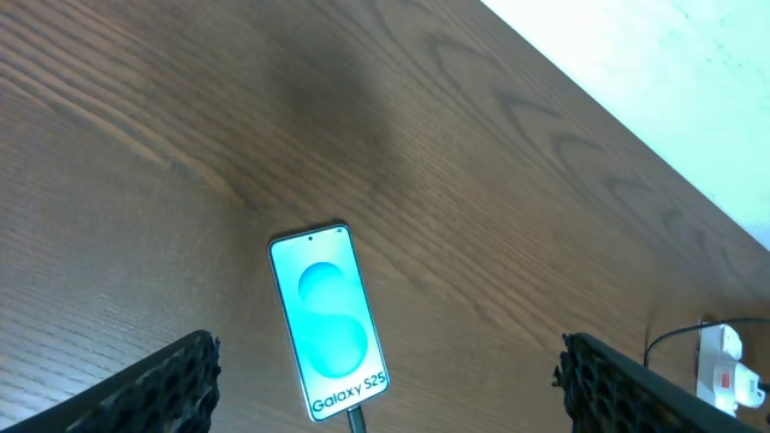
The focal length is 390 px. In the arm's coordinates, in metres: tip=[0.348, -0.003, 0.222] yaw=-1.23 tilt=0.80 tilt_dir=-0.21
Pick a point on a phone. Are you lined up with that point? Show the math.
Phone: at (330, 320)
Spot straight below the gripper: (241, 315)
Error right in the picture ≈ 0.068 m
Error up in the picture ≈ -0.004 m
Picture right, in the arm's axes = (cos(yaw), sin(yaw)) = (cos(-1.23), sin(-1.23)) = (0.334, -0.942)
Picture up, in the arm's axes = (-sin(yaw), cos(yaw)) = (0.942, 0.334)
Move = error right × picture right + error up × picture up = 0.068 × (0.334, -0.942) + (-0.004) × (0.942, 0.334) = (0.019, -0.065) m
Target = tip + move = (0.348, -0.003) + (0.019, -0.065) = (0.367, -0.068) m
Distance to move = √(0.019² + (-0.065)²) = 0.068 m
Lined up (within 0.02 m)? 0.068 ≥ 0.02, so no
